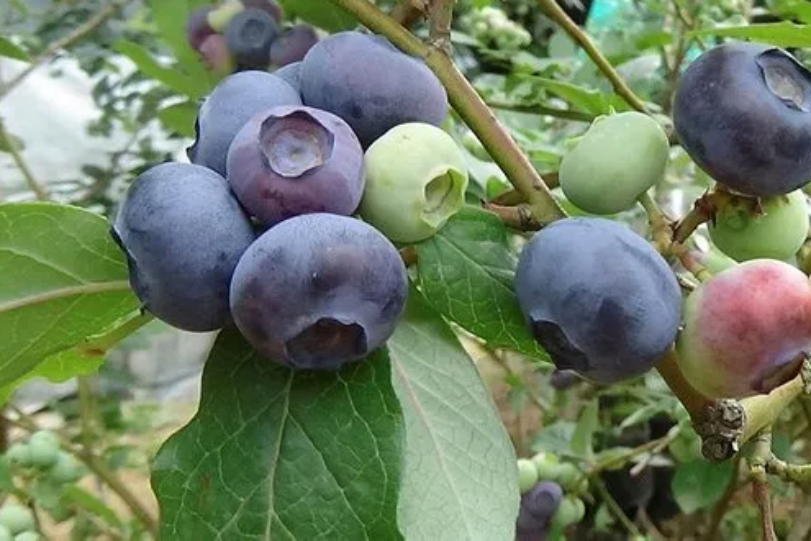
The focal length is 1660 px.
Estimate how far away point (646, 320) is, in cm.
15.9
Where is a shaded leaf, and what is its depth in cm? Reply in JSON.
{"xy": [475, 279], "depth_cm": 17.0}
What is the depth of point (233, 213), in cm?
15.8
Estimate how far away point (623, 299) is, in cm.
15.8
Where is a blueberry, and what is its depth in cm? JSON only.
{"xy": [318, 290], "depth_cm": 15.3}
